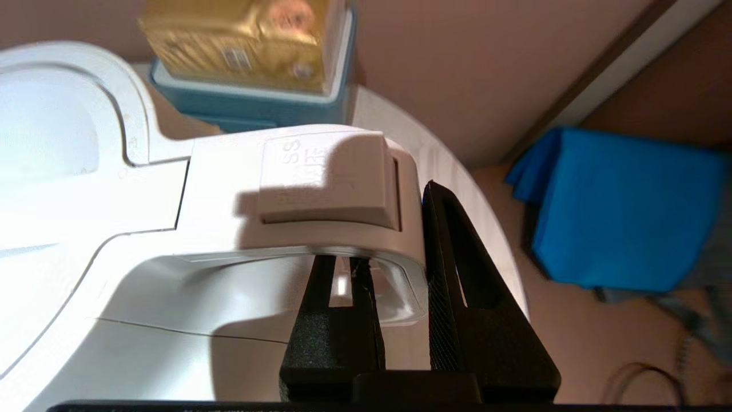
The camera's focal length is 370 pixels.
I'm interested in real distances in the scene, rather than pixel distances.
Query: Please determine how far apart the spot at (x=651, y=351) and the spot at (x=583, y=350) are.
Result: 4.2 inches.
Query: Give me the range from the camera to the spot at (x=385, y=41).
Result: 16.7 inches.
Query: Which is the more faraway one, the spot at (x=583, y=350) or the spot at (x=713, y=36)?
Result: The spot at (x=583, y=350).
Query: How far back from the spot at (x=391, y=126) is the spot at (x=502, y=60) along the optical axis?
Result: 3.3 inches.
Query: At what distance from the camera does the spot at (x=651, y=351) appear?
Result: 22.8 inches.
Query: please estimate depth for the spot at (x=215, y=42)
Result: 10.3 inches.
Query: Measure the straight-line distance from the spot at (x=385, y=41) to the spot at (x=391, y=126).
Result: 4.3 inches.
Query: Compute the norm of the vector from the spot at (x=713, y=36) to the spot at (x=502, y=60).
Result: 8.9 inches.
